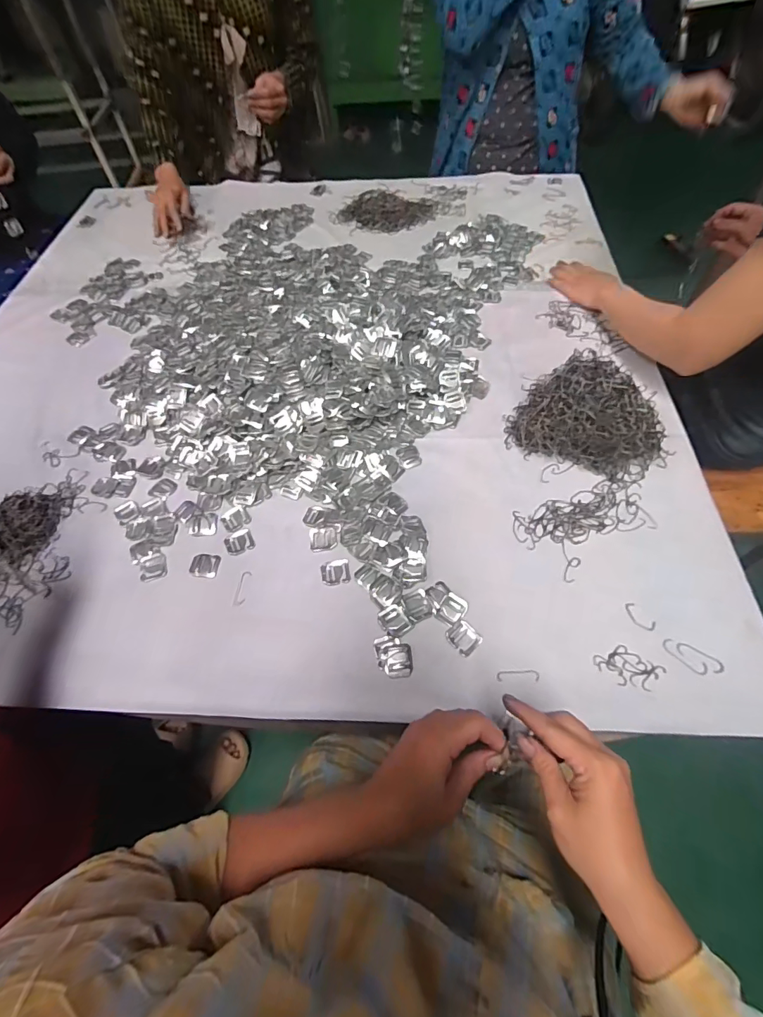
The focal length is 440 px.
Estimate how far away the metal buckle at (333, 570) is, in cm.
54.5
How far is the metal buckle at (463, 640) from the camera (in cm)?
49.7
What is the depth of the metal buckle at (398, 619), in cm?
50.8
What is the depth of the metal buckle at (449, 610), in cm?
51.3
